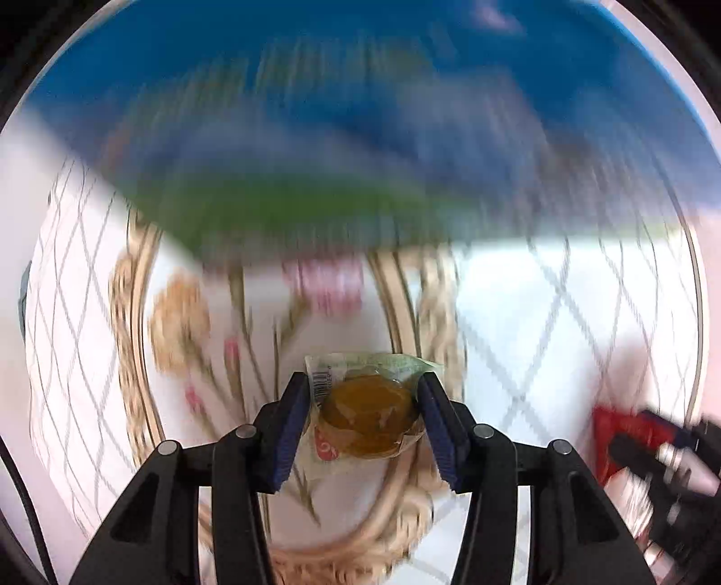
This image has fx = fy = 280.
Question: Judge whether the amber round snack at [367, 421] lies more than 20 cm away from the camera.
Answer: no

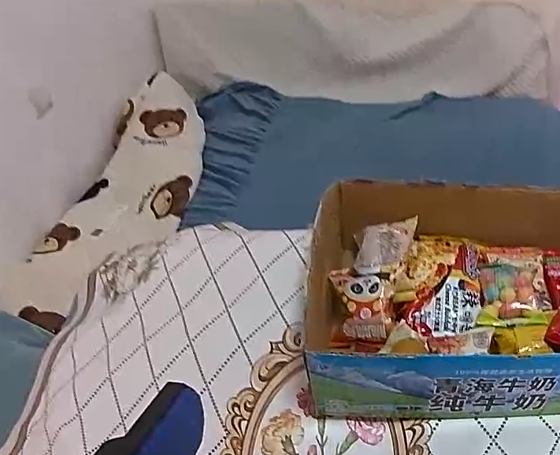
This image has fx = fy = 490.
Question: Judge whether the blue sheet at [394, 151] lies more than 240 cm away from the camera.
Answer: no

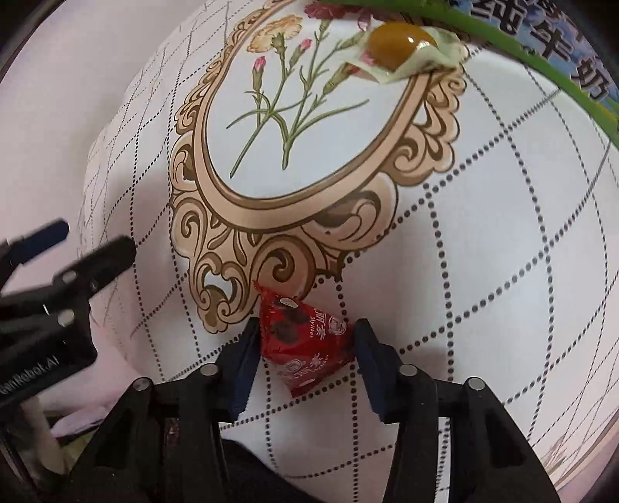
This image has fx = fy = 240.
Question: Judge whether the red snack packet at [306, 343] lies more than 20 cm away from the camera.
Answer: no

